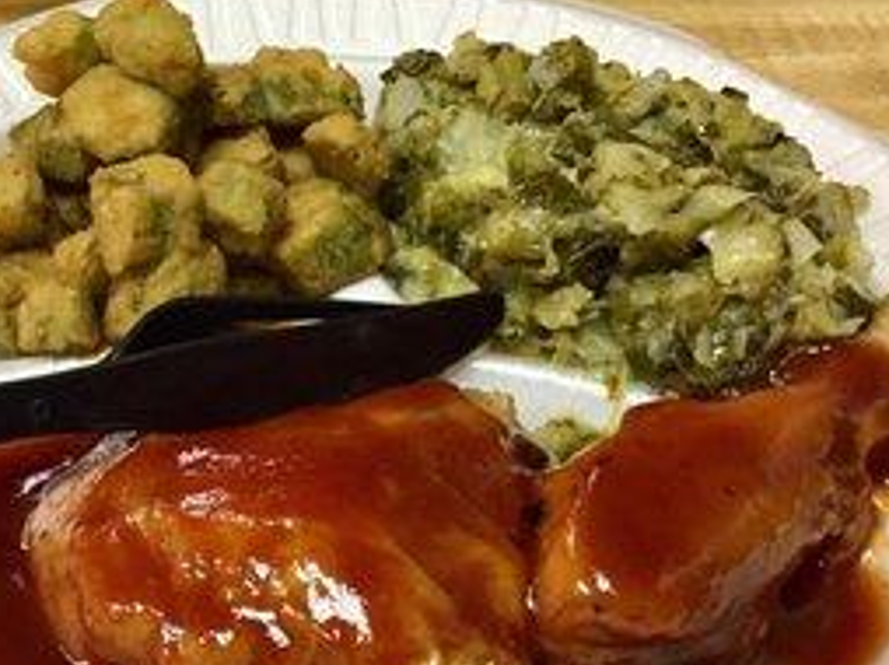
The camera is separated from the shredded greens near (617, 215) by 49.9 centimeters.
